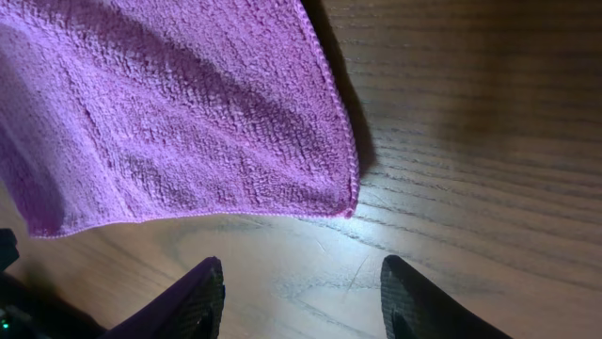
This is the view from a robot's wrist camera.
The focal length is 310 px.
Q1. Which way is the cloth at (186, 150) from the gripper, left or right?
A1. Left

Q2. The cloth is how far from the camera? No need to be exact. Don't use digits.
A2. Seven inches

